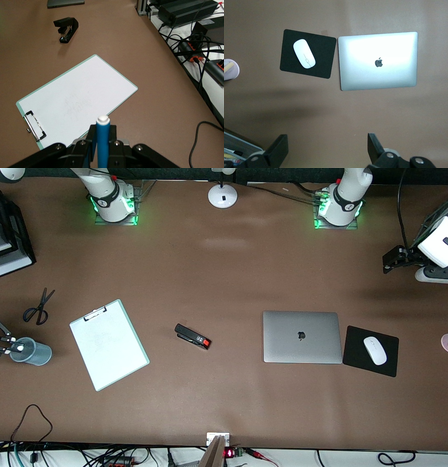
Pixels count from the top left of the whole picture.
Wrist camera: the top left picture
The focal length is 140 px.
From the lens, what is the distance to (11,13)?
0.735 metres

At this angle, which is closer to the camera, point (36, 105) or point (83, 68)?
point (36, 105)

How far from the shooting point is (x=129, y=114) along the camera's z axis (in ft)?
1.235

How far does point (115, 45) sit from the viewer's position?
1.813ft

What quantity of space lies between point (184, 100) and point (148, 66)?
163mm

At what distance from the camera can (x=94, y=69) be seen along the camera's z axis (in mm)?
476

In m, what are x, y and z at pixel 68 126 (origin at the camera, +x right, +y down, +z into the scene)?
(-0.119, 0.112, 0.359)

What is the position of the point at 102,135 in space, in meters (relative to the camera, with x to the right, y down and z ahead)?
(-0.011, 0.057, 0.150)

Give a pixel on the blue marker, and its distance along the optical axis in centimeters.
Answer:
(102, 140), 15.4 centimeters

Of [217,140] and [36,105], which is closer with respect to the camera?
[217,140]

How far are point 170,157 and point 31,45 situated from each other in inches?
25.10

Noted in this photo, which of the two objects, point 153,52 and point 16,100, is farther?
point 153,52

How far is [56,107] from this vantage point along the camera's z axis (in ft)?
1.289

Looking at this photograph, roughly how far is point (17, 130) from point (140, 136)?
1.070 feet

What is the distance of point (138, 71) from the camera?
0.466m

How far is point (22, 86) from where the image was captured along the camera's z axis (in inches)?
17.45

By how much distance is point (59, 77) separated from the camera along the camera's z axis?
460 mm

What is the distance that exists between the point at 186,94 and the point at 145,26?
0.375 m
